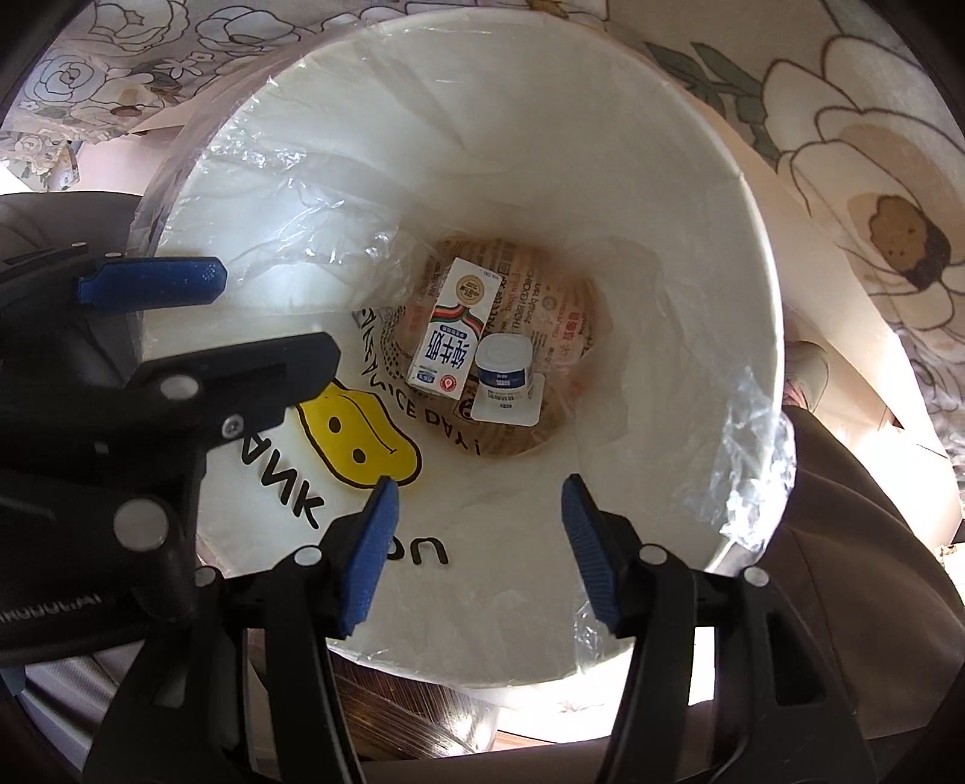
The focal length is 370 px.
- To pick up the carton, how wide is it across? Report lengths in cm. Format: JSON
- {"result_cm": 5}
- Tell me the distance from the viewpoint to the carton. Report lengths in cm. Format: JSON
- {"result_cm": 34}
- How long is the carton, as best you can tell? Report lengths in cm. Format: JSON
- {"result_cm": 13}
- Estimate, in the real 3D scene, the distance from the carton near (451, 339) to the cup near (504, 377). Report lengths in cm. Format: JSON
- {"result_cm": 6}
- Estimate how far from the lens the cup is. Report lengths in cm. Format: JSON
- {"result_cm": 32}
